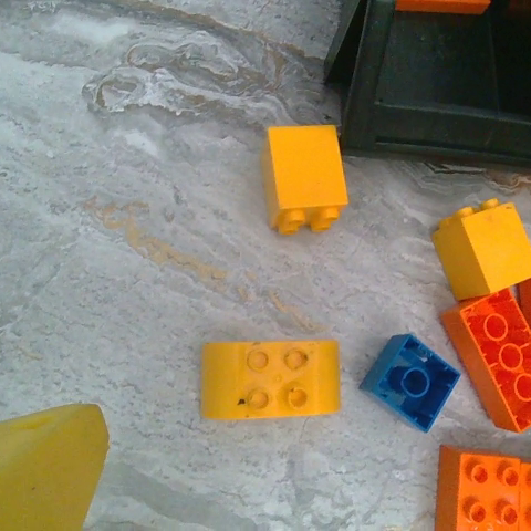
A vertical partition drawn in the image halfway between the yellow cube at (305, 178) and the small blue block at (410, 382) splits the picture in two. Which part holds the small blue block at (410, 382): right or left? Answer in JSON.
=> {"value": "right"}
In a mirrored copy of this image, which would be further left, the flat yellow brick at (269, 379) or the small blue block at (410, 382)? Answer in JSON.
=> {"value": "the small blue block"}
